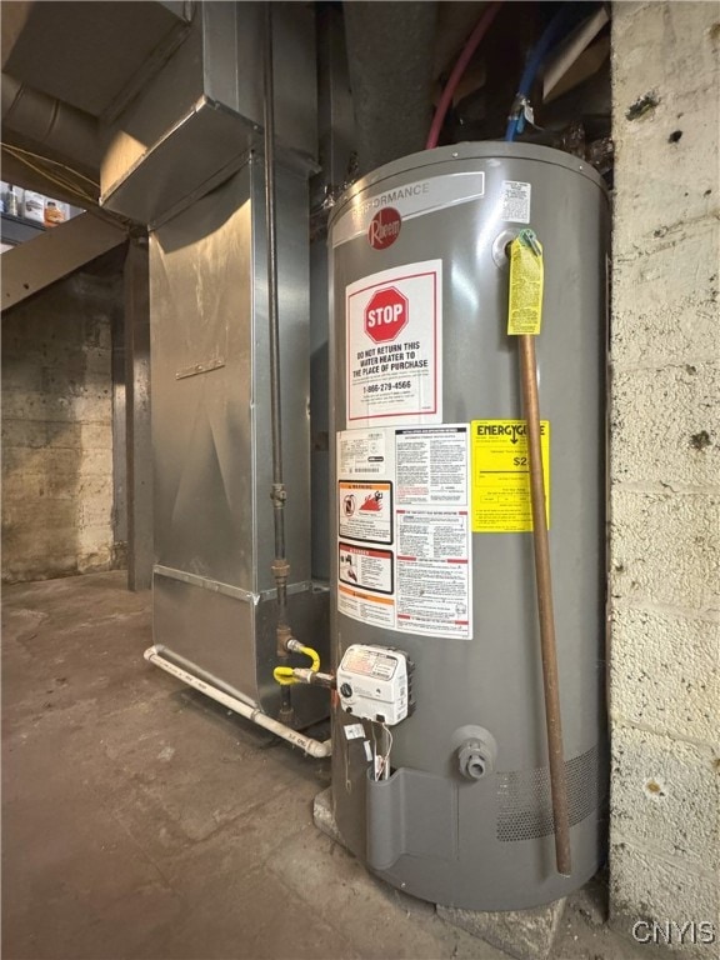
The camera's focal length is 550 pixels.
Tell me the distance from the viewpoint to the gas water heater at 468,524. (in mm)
About 978 millimeters from the camera.
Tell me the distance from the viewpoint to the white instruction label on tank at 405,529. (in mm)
About 1017 millimeters from the camera.
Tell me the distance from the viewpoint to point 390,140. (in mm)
About 1350 millimeters from the camera.
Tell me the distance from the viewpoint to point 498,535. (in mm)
About 977 millimeters from the camera.
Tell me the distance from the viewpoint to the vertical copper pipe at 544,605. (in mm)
About 945 millimeters from the camera.
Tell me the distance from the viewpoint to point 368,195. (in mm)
About 1067 millimeters from the camera.
